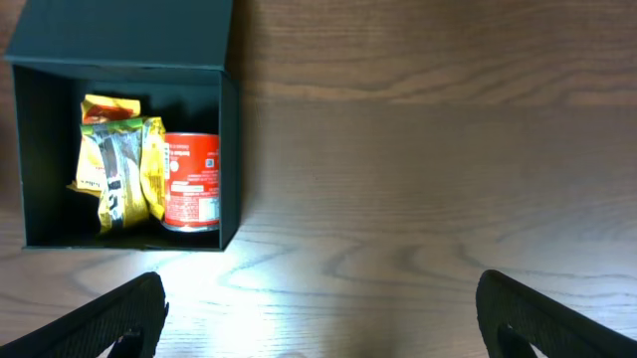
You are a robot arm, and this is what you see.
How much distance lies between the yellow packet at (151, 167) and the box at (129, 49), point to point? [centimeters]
I get 12.1 centimeters.
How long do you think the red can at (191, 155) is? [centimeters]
It measures roughly 10.1 centimeters.
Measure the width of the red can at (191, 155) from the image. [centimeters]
I'd put it at 5.3 centimeters.
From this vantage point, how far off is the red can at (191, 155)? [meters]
Depth: 0.330 meters.
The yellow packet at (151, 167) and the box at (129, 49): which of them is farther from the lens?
I think the yellow packet.
